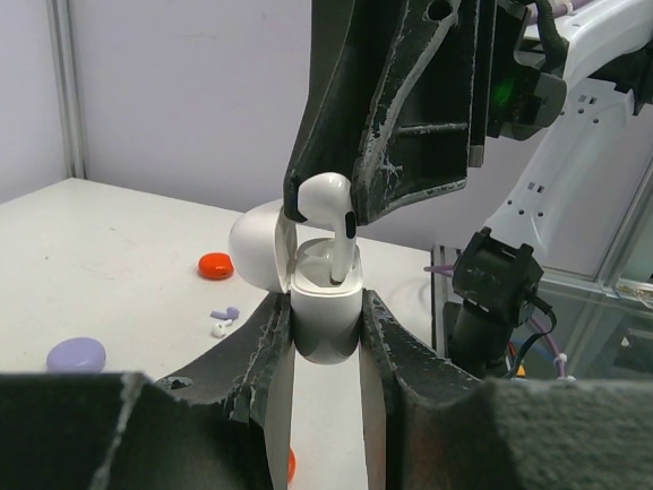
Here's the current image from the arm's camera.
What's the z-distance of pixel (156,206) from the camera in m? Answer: about 0.789 m
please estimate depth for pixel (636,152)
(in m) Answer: about 0.689 m
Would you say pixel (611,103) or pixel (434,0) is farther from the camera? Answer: pixel (611,103)
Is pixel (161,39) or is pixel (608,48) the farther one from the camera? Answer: pixel (161,39)
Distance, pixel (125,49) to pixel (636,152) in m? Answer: about 0.876 m
